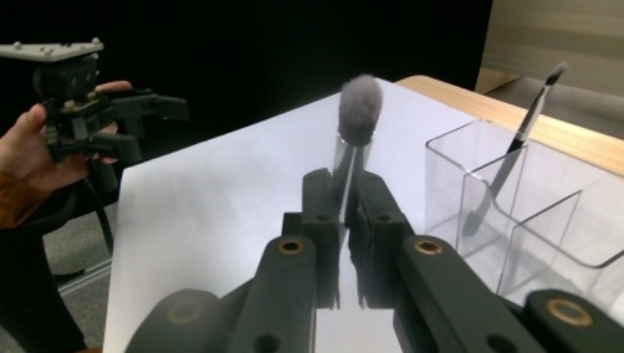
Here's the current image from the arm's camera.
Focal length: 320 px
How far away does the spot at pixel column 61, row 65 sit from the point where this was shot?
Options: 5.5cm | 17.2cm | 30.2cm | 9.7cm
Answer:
30.2cm
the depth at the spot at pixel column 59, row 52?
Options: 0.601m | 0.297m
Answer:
0.297m
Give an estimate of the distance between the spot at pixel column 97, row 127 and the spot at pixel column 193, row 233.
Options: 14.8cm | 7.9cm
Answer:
14.8cm
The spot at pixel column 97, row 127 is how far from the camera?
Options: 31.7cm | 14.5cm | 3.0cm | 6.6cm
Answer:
31.7cm
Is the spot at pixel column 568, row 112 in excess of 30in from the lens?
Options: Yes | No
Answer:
Yes
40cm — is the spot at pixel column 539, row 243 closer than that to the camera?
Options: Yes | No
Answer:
Yes
